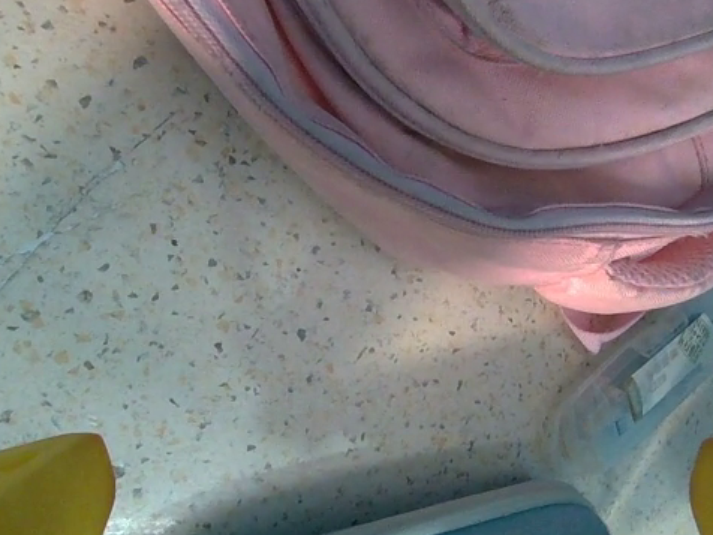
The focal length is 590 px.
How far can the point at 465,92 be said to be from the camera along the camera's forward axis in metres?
0.156

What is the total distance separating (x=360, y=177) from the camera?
143 millimetres

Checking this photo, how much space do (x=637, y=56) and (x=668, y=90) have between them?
0.103 feet

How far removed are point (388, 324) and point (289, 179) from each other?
6.4 cm

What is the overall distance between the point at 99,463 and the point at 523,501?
167 millimetres

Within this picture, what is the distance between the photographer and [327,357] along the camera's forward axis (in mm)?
204

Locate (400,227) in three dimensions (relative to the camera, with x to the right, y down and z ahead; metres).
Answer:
(0.013, -0.012, 0.165)

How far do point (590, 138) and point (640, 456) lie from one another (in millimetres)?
199

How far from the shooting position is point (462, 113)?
15.8cm

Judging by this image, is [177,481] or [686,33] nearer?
[686,33]

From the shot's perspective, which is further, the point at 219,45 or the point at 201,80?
the point at 201,80

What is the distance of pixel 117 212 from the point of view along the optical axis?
16.8cm

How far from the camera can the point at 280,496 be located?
0.200m

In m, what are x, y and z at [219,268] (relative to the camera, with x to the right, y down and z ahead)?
(-0.042, 0.000, 0.183)

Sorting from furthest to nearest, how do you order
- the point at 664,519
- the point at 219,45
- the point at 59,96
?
the point at 664,519 > the point at 59,96 > the point at 219,45

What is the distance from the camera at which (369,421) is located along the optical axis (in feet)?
0.702

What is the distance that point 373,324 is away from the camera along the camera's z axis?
0.694 ft
